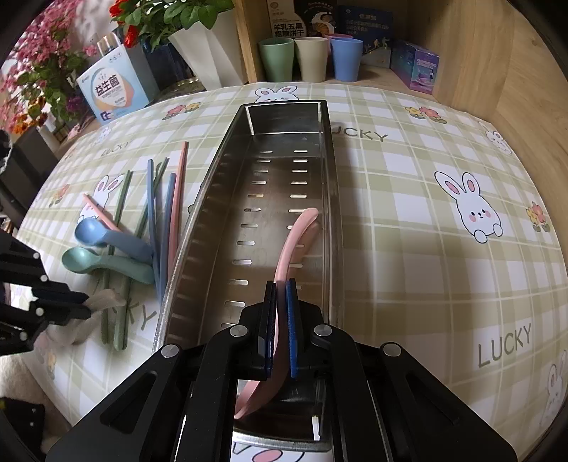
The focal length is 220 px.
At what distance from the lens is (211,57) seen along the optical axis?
0.315 m

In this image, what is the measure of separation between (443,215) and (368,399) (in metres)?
0.182

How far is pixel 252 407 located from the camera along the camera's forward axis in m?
0.092

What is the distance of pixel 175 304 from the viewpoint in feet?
0.358

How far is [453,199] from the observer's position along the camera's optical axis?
169 mm

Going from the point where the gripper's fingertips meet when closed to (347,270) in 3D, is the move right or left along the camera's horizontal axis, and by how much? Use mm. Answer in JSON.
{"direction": "right", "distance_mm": 46}

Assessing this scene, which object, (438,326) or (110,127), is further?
(110,127)

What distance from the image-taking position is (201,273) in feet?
0.464

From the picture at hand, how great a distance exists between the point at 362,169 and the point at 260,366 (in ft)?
0.632

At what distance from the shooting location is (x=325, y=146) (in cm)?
15.9

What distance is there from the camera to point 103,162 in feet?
0.957

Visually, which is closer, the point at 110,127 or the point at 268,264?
the point at 268,264

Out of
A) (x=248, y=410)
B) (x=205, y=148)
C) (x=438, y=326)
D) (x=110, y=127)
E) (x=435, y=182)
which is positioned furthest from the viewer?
(x=110, y=127)

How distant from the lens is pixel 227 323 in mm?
137

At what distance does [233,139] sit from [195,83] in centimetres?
52.9

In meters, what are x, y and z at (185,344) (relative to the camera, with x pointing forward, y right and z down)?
(0.114, -0.058, 0.066)

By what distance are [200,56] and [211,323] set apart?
0.470 m

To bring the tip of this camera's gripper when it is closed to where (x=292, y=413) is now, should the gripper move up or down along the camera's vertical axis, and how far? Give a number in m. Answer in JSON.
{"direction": "down", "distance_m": 0.072}

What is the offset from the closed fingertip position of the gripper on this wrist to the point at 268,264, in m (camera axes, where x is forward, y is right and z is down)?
(0.027, -0.009, -0.016)

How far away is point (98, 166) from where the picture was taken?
0.289 m

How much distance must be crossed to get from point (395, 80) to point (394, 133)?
34.5 centimetres

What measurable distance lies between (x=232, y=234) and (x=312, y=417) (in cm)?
14.5

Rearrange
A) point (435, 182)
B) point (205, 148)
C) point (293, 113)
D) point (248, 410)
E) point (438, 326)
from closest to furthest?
1. point (248, 410)
2. point (438, 326)
3. point (435, 182)
4. point (293, 113)
5. point (205, 148)

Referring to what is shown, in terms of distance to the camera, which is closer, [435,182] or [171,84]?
[435,182]

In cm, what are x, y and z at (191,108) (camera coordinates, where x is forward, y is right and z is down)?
(33.1, -16.3, -23.5)

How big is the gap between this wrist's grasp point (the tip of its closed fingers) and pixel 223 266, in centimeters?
5.5

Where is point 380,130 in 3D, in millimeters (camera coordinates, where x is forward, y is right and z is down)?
(233, 126, -133)
